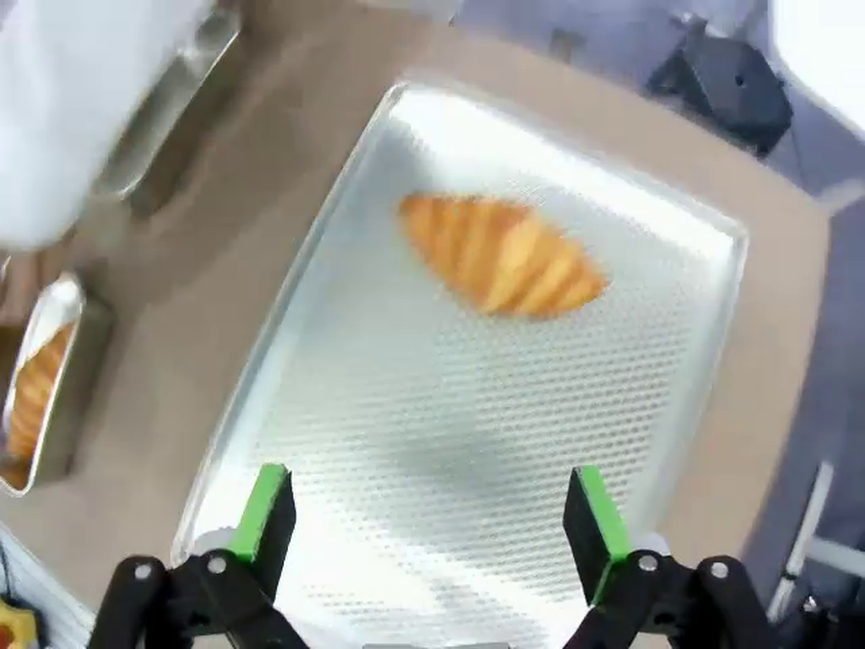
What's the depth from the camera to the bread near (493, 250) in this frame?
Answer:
29.5 centimeters.
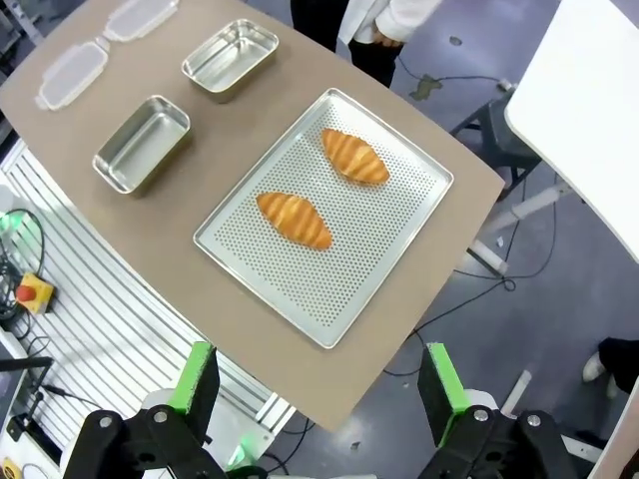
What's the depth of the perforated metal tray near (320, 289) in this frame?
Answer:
61.4 centimeters.
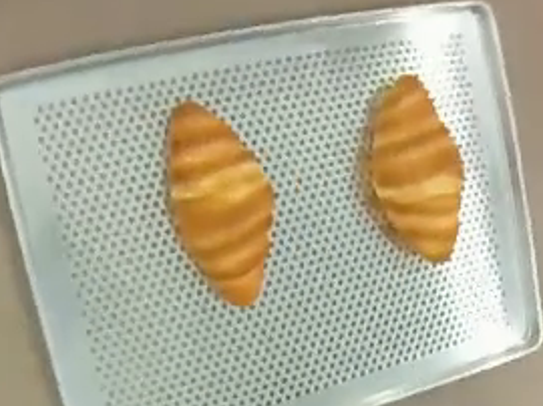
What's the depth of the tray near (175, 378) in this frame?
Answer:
53.6 centimeters.
